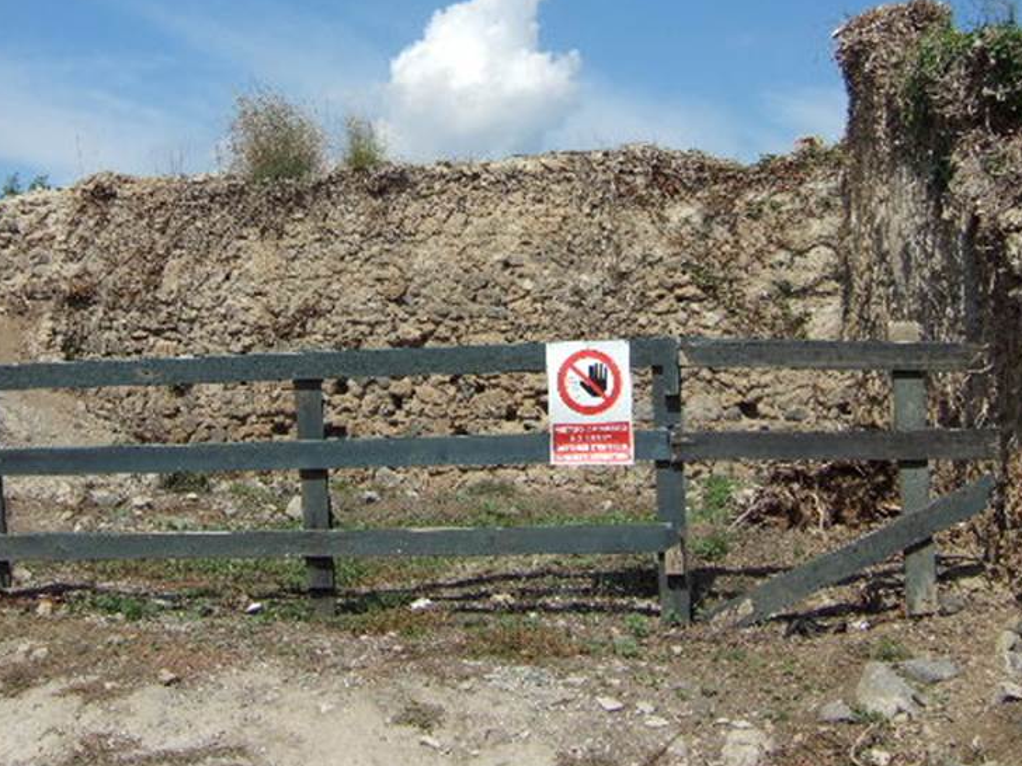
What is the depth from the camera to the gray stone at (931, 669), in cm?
602.7
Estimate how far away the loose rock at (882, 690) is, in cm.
578.5
